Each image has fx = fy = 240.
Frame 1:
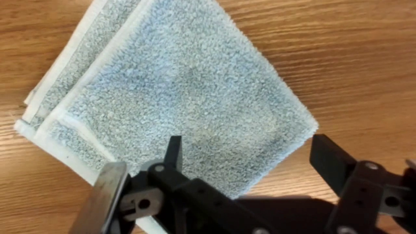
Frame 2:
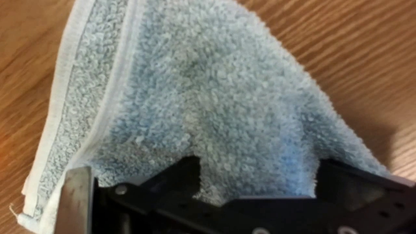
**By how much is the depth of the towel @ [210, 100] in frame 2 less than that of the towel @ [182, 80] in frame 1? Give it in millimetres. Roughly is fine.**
61 mm

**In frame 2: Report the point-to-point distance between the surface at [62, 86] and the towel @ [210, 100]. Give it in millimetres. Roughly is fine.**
80 mm

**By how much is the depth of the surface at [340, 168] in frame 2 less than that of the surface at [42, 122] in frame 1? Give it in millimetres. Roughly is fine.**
74 mm

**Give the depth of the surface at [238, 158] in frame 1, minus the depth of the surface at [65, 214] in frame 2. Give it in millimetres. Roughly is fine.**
123 mm

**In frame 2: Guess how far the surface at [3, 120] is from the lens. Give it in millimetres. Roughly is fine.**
139 mm

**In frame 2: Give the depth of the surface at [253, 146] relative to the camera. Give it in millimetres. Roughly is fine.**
123 mm

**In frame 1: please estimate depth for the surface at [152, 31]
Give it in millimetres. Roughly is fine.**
167 mm

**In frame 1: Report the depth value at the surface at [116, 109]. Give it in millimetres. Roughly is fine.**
187 mm

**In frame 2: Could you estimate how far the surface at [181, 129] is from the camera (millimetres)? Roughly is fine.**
130 mm

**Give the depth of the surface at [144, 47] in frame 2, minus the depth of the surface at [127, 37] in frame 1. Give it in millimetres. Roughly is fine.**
-51 mm

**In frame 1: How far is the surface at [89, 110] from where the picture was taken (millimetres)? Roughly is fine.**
186 mm

